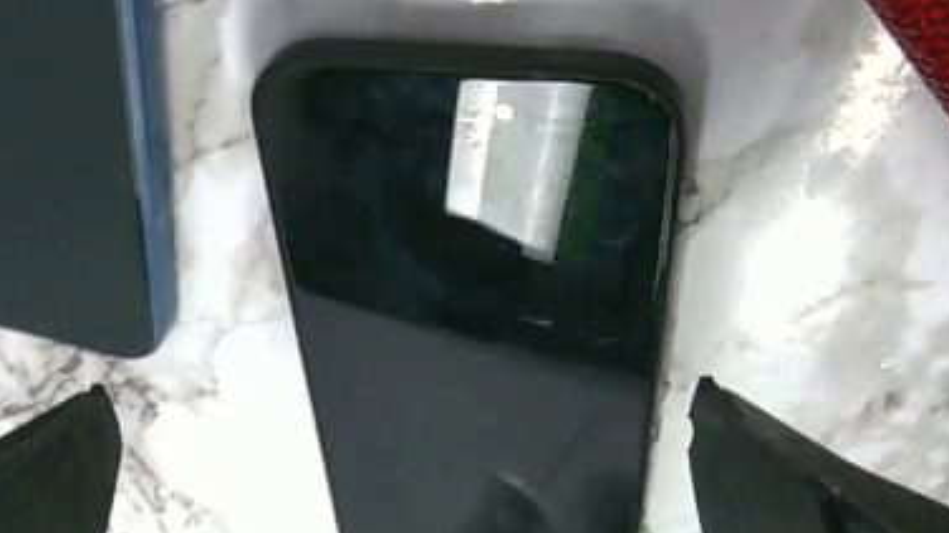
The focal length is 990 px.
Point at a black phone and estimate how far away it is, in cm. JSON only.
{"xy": [473, 198], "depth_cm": 17.1}
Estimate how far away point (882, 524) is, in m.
0.091
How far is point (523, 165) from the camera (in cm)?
16.6
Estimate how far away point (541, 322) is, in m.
0.186
